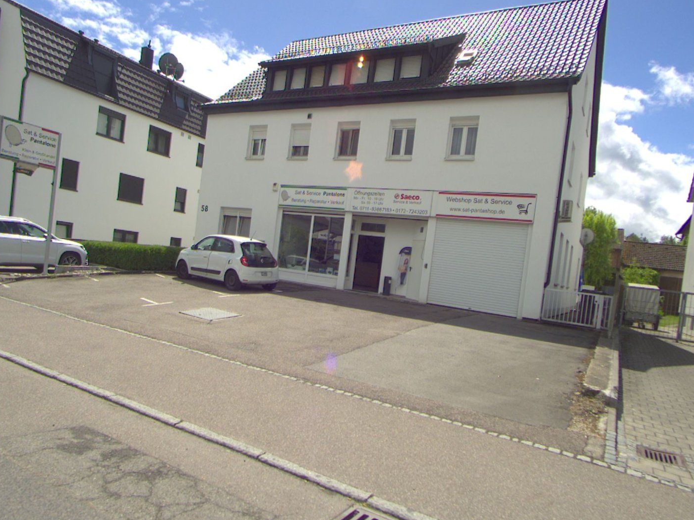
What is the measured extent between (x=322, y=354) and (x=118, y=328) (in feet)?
11.8

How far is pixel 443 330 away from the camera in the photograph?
11017mm

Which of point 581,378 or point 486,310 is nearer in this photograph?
point 581,378

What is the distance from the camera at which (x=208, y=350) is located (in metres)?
7.32

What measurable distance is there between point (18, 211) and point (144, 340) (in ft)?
55.6

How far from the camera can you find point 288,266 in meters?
19.5

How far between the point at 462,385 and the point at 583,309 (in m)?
8.95

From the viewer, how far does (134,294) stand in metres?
12.2

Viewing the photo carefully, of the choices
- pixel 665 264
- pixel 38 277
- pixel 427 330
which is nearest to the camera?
pixel 427 330

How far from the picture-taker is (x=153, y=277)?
15812 millimetres

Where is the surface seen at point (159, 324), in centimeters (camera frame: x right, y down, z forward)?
(-350, 116, 895)

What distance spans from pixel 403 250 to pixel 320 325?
25.6 feet

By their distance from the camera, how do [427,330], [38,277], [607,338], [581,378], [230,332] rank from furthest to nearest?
[38,277] → [607,338] → [427,330] → [230,332] → [581,378]

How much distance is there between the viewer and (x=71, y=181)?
22297mm

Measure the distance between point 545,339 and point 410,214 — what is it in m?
6.76

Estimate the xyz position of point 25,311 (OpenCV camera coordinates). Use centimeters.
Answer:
(-614, 94, 901)

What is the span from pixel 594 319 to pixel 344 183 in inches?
362

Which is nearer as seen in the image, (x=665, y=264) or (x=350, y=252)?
(x=350, y=252)

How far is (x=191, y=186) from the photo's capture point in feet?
94.1

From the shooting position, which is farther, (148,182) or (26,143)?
(148,182)

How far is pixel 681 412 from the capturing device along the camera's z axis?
22.6 ft

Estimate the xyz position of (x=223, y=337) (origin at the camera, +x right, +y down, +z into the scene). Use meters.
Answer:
(-2.13, 1.28, 8.28)

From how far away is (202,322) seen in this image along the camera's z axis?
9.40 m
